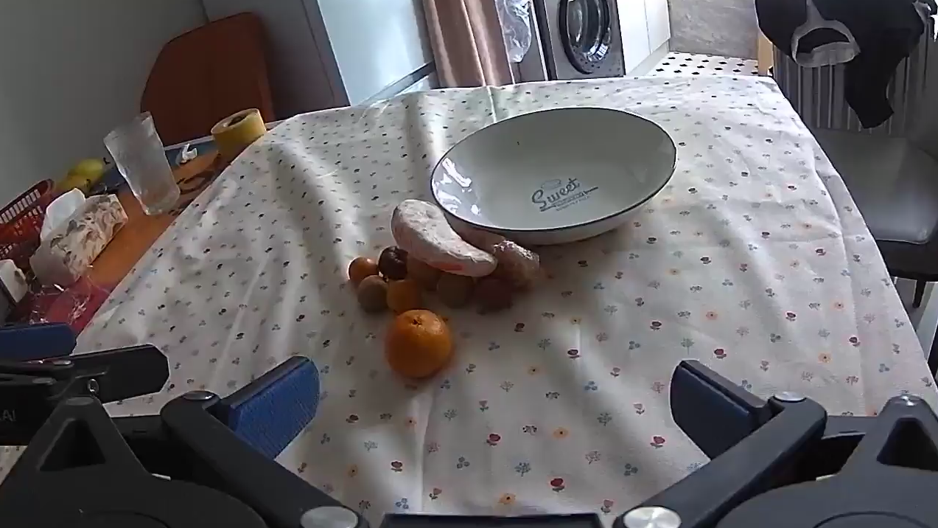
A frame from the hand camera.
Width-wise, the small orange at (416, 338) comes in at 4.0 centimeters.
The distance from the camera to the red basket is 63.1 centimeters.
